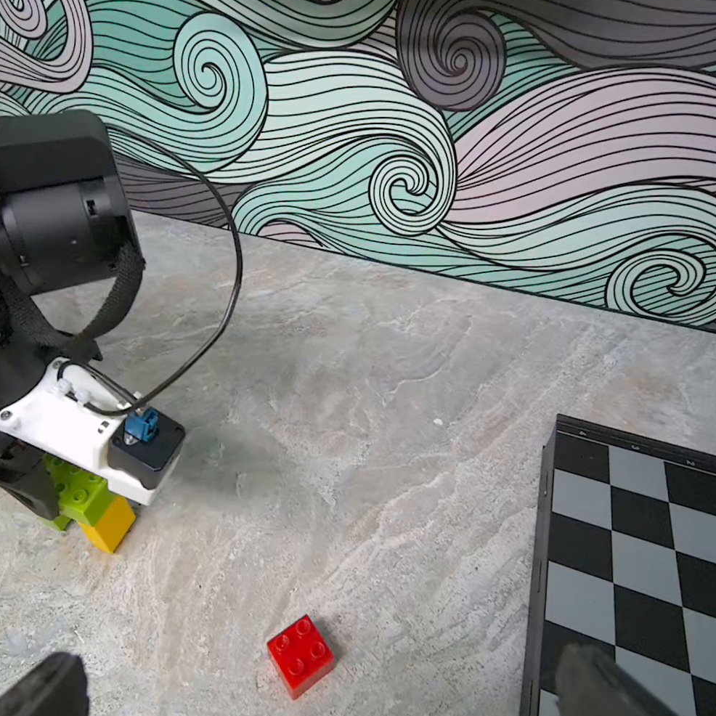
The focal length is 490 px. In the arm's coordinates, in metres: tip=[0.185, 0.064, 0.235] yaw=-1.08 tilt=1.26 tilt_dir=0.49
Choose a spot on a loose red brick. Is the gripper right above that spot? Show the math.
Loose red brick: at (300, 654)
Where the gripper would land: below the image
Error right in the image ≈ -0.007 m
Error up in the image ≈ 0.081 m
Image right, in the arm's axes = (cos(yaw), sin(yaw)) = (cos(-1.08), sin(-1.08)) = (0.471, -0.882)
Image up, in the arm's axes = (-sin(yaw), cos(yaw)) = (0.882, 0.471)
Move = error right × image right + error up × image up = -0.007 × (0.471, -0.882) + 0.081 × (0.882, 0.471) = (0.068, 0.044) m
New position = tip + move = (0.185, 0.064) + (0.068, 0.044) = (0.253, 0.108) m
Length of the move = √(0.068² + 0.044²) = 0.081 m
Lined up (within 0.02 m)? 0.081 ≥ 0.02, so no
